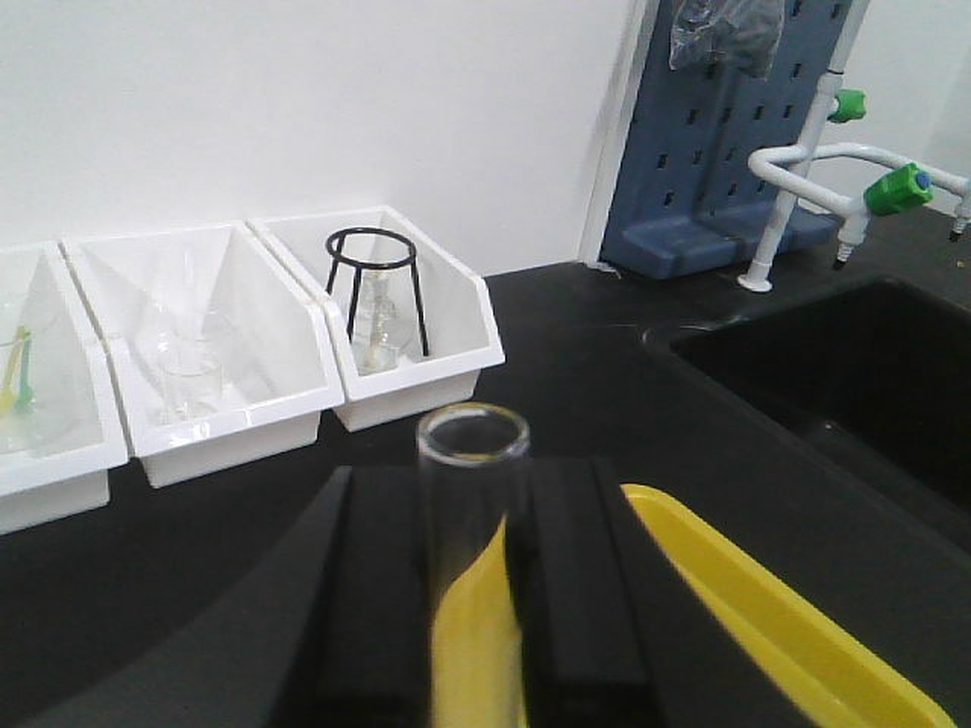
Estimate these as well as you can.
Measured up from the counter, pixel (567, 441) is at 0 mm.
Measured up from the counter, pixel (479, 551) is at 343 mm.
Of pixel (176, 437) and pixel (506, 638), pixel (176, 437) is lower.
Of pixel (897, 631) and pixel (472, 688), pixel (472, 688) is higher.
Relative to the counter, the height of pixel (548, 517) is 345 mm.
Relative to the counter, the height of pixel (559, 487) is 345 mm.
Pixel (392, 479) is 342 mm above the counter.
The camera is 420 mm above the counter.
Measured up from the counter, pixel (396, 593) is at 348 mm.
